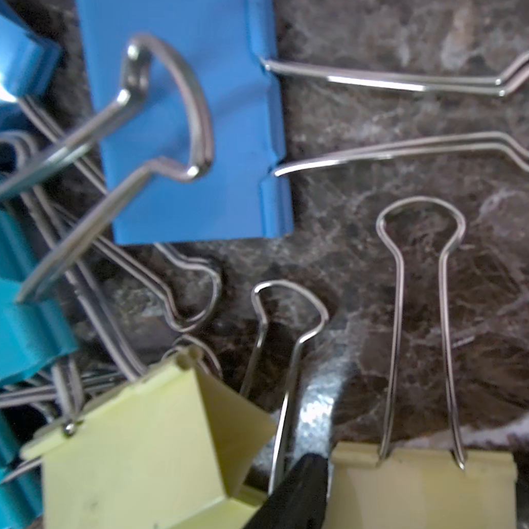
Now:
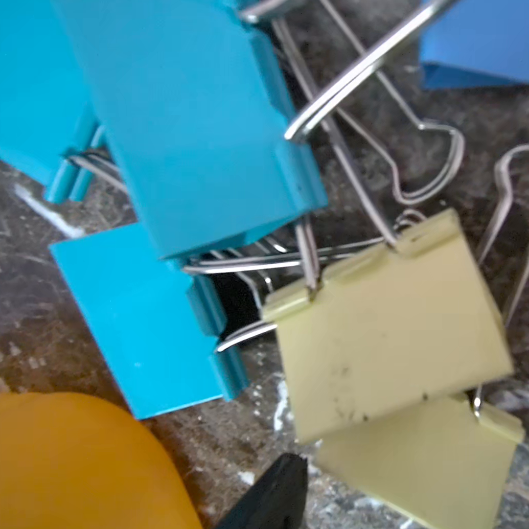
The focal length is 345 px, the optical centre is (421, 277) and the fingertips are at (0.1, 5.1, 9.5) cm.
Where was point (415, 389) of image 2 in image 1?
[147, 521]
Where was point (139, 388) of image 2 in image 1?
out of view
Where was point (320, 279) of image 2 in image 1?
[79, 415]
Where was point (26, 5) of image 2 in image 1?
out of view
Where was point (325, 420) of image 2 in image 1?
out of view
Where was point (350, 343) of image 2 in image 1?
[101, 477]
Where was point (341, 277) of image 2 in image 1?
[95, 414]
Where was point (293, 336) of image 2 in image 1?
[55, 470]
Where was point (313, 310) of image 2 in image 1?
[71, 445]
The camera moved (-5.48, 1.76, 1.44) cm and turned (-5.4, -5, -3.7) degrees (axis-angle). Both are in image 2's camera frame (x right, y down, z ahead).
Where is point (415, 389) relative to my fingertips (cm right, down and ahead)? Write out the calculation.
Same point in image 1: (147, 521)
Lens distortion: small
With the camera's turn undone = (147, 521) rotated by (5.4, 5, 3.7) degrees = (194, 448)
Shift in x = 194 - 415 = -221 px
Pixels from centre = 194 - 421 = -227 px
Depth = (focal length × move right - pixels from centre × move ahead) / shift = (345 × (-5.48) - (-227) × 1.44) / (-221) = (-1890.6 - (-326.88)) / (-221) = -1563.72 / (-221) = 7.1 cm
Right of the camera ≈ -0.1 cm
Down from the camera ≈ 2.1 cm
From the fingertips = (right, down, depth) - fingertips = (-0.1, 2.1, 7.1) - (0.1, 5.1, 9.5) = (-0.2, -3.0, -2.4) cm
If I closed now, would that point be between the fingertips? no
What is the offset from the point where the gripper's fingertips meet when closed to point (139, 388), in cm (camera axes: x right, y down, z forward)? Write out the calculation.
Same point in image 1: out of view, so can't triangulate
Estimated depth ≈ 10.0 cm
Right of the camera ≈ -8.2 cm
Down from the camera ≈ 3.0 cm
From the fingertips = (right, down, depth) - fingertips = (-8.2, 3.0, 10.0) - (0.1, 5.1, 9.5) = (-8.3, -2.1, 0.5) cm
If I closed now, would that point be between the fingertips? no
